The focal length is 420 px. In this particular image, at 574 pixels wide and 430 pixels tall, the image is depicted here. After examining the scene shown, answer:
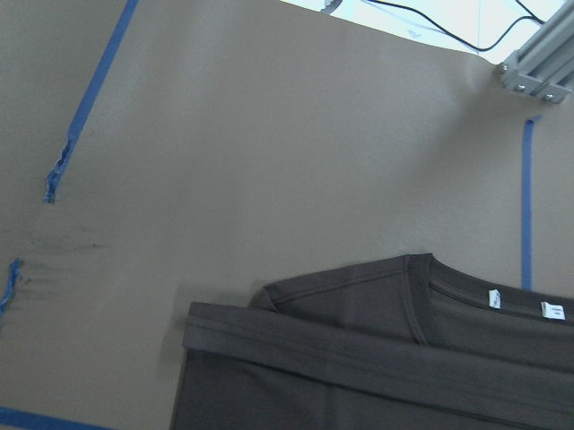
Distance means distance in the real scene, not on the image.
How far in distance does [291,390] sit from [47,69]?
0.33 m

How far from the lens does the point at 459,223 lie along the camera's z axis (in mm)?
369

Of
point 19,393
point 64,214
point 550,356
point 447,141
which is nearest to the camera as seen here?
point 19,393

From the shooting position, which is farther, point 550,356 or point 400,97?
point 400,97

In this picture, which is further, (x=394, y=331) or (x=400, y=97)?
(x=400, y=97)

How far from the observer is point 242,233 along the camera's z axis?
332 millimetres

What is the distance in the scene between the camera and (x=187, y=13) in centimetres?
39.1

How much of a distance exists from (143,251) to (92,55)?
0.599 feet

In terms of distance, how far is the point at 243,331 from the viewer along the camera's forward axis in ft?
0.98

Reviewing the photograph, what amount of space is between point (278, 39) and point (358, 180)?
0.16 meters

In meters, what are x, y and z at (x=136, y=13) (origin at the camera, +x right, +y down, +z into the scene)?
(-0.138, -0.187, 0.382)

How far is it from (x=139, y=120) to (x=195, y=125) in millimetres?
45

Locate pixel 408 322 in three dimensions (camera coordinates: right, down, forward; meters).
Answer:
(0.096, 0.084, 0.330)

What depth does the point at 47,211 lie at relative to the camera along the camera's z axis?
1.021 ft

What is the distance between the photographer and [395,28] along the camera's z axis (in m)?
0.57

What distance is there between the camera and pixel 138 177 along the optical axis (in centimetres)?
33.2

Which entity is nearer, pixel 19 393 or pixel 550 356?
pixel 19 393

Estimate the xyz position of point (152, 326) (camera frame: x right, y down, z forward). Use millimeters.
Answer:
(-96, 78, 298)

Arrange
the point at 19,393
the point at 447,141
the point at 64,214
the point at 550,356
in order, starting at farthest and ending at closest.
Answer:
1. the point at 447,141
2. the point at 550,356
3. the point at 64,214
4. the point at 19,393

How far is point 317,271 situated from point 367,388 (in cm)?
9.3

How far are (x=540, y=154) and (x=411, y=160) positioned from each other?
0.454 ft

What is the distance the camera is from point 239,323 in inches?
11.80

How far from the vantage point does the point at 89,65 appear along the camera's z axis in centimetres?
35.6
